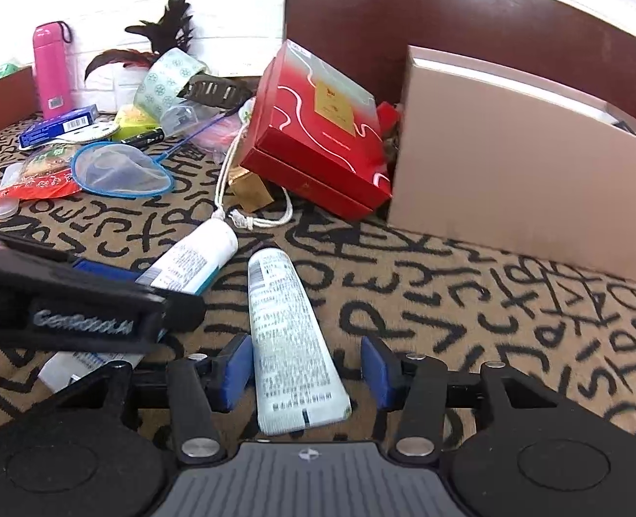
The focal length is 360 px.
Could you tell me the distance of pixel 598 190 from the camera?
0.205 m

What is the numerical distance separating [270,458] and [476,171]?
226 millimetres

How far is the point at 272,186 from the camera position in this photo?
279 mm

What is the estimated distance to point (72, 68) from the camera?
1.724 ft

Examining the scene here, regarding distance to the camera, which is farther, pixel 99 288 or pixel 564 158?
pixel 564 158

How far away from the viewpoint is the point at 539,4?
32.7cm

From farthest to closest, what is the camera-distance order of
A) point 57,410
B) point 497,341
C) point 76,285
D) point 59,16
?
point 59,16
point 497,341
point 76,285
point 57,410

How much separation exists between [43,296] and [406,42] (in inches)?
18.73

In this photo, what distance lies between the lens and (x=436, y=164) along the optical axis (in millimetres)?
233

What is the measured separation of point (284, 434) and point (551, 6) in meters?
0.542

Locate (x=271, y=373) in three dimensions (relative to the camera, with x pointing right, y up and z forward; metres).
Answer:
(-0.017, -0.043, 0.134)

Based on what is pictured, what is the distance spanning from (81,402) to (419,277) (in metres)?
0.196

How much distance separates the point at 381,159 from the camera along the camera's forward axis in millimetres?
276

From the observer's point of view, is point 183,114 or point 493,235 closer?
point 493,235

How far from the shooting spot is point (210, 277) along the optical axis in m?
0.201

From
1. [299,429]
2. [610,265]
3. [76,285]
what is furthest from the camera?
[610,265]

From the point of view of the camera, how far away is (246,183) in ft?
0.873

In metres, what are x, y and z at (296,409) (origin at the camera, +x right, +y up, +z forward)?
(-0.008, -0.057, 0.131)

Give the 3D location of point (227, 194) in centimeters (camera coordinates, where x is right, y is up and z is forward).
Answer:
(-7.5, 5.3, 29.8)

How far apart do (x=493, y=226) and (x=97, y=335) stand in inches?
9.89

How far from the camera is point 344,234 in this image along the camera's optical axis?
259 mm

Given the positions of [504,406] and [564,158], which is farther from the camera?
[564,158]

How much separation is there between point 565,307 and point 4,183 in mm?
506
